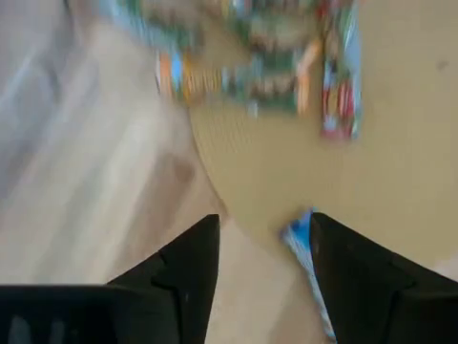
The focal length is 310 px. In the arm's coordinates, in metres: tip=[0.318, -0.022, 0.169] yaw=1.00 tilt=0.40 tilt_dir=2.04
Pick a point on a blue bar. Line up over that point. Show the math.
Blue bar: pixel (298, 236)
Spot straight below the gripper: (210, 195)
Error right in the image ≈ 0.077 m
Error up in the image ≈ -0.036 m
Image right, in the arm's axes = (cos(yaw), sin(yaw)) = (cos(1.00), sin(1.00)) = (0.540, 0.841)
Image up, in the arm's axes = (-sin(yaw), cos(yaw)) = (-0.841, 0.540)
Move = error right × image right + error up × image up = 0.077 × (0.540, 0.841) + (-0.036) × (-0.841, 0.540) = (0.072, 0.045) m
Target = tip + move = (0.318, -0.022) + (0.072, 0.045) = (0.390, 0.023) m
Length of the move = √(0.072² + 0.045²) = 0.085 m
Lined up to begin with (within 0.02 m)? 0.085 ≥ 0.02, so no
